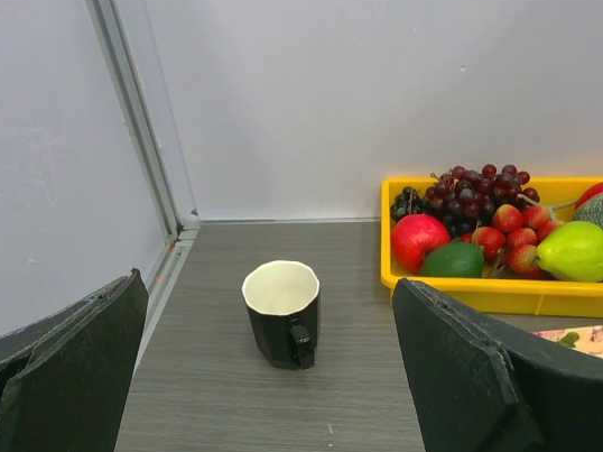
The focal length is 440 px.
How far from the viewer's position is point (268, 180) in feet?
2.44

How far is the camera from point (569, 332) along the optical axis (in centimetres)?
50.9

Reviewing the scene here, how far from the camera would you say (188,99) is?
2.212 feet

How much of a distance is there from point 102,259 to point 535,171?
0.66m

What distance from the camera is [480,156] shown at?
688 mm

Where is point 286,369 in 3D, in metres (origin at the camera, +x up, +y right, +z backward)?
(-0.168, -0.018, -0.511)

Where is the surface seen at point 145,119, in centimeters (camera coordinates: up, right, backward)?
(16.6, -24.5, -68.1)

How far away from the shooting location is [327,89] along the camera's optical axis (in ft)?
2.13

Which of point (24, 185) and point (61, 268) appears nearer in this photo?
point (24, 185)

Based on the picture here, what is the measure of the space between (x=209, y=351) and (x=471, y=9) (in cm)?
55.0

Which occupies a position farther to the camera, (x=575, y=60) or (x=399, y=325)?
(x=575, y=60)

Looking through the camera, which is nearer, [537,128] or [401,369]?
[401,369]

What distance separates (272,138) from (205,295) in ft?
0.87

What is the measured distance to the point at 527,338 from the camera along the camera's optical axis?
9.4 centimetres

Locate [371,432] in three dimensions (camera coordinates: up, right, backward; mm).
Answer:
(-209, 71, -442)

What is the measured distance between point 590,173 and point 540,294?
0.29 metres

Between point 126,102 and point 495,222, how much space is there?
55.6cm

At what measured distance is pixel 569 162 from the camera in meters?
0.68

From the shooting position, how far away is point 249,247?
708mm

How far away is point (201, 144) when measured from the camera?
2.348 ft

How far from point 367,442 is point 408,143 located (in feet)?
1.43

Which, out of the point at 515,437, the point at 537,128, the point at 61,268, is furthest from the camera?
the point at 537,128

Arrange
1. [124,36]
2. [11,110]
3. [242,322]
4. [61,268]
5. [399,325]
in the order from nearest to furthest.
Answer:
[399,325] < [11,110] < [61,268] < [242,322] < [124,36]
